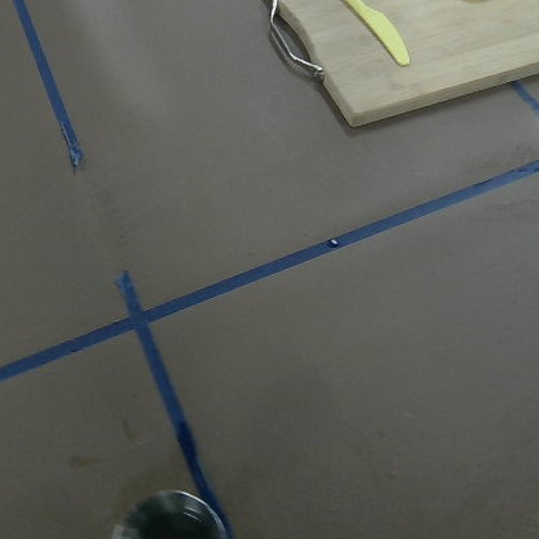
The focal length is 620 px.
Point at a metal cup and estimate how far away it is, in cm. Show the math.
Location: (172, 518)
Opposite edges: (126, 518), (219, 518)
Size in the image = 219 - 126 = 93 px
Physical size: about 5.6 cm
Depth = focal length * physical size / size in the image = 620 * 5.6 / 93 = 37.3 cm
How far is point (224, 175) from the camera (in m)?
0.504
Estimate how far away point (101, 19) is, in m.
0.597
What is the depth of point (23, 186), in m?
0.511
